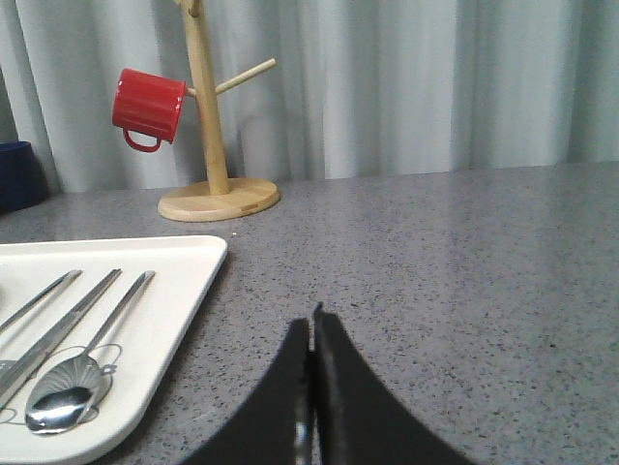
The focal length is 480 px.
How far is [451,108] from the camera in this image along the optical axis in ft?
2.086

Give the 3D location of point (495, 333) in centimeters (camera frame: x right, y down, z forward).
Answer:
(11.7, 7.0, 29.8)

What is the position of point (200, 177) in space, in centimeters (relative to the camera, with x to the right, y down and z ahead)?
(-15.4, -6.4, 69.6)

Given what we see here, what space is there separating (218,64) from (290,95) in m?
0.104

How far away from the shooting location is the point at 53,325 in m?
0.346

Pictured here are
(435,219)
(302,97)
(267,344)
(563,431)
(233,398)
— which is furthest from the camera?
(302,97)

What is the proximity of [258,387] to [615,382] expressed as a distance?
24.5 cm

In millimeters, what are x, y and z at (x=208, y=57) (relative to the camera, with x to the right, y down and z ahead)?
(-111, -186, 544)

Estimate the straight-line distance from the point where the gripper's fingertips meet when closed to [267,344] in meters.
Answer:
0.195

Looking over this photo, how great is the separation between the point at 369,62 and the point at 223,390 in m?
0.489

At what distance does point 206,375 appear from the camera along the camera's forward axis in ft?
0.916

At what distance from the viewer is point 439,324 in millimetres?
311

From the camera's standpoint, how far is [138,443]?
23.5cm

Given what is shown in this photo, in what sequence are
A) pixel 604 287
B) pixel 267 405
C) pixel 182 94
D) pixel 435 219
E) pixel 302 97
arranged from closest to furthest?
pixel 267 405
pixel 604 287
pixel 435 219
pixel 182 94
pixel 302 97

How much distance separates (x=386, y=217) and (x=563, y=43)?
0.335m

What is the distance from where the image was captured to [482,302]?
0.332 m

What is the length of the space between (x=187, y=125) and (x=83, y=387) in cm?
46.7

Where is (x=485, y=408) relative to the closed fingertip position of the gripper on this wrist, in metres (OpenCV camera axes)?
(0.086, 0.061, 0.122)

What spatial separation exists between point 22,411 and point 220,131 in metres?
0.379

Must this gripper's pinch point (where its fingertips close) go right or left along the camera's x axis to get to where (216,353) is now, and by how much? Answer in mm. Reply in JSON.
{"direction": "left", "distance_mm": 59}

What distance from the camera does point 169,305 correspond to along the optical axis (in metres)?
0.358

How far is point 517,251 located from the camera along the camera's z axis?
40.8 centimetres

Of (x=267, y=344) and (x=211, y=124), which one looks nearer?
(x=267, y=344)

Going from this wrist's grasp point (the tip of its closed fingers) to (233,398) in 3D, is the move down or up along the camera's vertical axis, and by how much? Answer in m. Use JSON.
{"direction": "down", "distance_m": 0.064}

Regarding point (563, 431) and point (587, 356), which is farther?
point (587, 356)

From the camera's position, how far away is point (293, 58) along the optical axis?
0.639 m

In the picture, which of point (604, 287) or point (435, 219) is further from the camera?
point (435, 219)
